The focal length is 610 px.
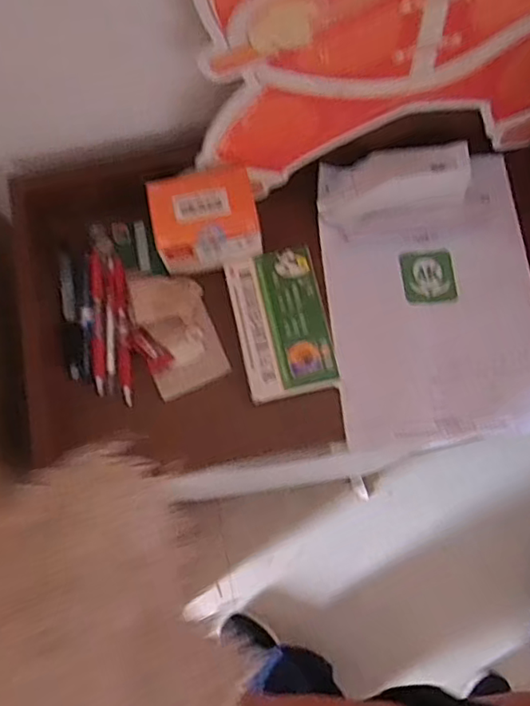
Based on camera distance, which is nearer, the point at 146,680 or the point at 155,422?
the point at 146,680

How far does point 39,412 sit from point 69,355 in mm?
91

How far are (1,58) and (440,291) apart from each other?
28.77 inches

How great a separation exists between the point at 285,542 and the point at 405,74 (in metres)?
0.944

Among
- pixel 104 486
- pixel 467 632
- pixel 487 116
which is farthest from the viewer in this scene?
pixel 467 632

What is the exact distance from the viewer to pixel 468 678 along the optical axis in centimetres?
113.0

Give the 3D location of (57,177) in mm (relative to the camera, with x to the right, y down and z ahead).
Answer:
(-192, -163, 564)

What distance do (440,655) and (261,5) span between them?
45.18 inches

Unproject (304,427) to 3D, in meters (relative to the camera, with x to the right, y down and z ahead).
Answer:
(0.038, 0.071, 0.580)

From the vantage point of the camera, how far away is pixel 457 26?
454 mm

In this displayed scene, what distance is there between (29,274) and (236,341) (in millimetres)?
197

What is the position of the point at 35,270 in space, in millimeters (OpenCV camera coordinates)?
(-214, -77, 572)

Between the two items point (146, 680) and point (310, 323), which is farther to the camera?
point (310, 323)

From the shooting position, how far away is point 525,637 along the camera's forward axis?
1116mm

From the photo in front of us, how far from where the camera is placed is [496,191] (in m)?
0.628

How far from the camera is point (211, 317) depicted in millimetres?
597

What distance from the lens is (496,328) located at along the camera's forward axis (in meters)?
0.585

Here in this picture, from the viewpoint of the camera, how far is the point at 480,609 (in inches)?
45.45

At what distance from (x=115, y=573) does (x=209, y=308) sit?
1.455 feet

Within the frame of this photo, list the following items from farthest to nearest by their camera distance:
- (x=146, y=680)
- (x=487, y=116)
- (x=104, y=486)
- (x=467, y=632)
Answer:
(x=467, y=632), (x=487, y=116), (x=104, y=486), (x=146, y=680)

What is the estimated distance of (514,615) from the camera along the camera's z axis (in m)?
1.131

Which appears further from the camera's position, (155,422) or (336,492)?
(336,492)

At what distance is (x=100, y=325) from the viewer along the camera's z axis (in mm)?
594
